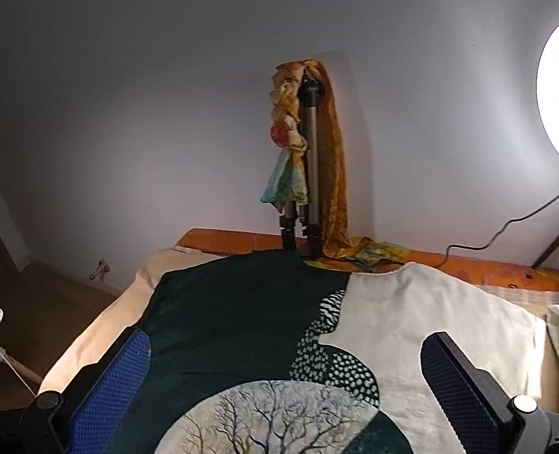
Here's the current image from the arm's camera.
From where this photo was taken, how far away is the surface at (405, 222) in centimeters? Just the number.
51.2

Between the surface at (48, 275) and the surface at (535, 350), which is nearer the lens?
surface at (535, 350)

I'm trying to figure out how much farther back the surface at (446, 141) is than the surface at (466, 379). Any idea in centimeters? Just the number.
34.1

What is the distance between the camera and the surface at (147, 444) in centimeters? Just the number.
23.0

i need the depth for the surface at (464, 8)
Answer in centimeters. Just the number.
29.8

How distant is the surface at (48, 275) from the surface at (405, 222) in centimeters? Just the number.
135.7

